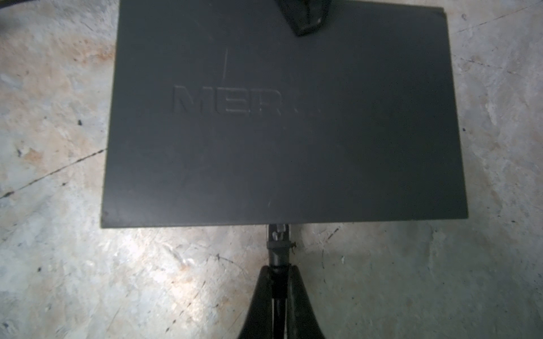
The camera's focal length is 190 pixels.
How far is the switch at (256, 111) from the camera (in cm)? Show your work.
Physical span: about 16.8 cm
Endpoints: (110, 114), (456, 107)
Span in the image = sqrt((456 - 110)^2 + (114 - 107)^2) = 346 px
Distance = focal length * physical span / span in the image = 190 * 16.8 / 346 = 9.2 cm
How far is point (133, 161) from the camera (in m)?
0.08
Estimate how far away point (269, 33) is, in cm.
9.4
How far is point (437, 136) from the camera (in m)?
0.10
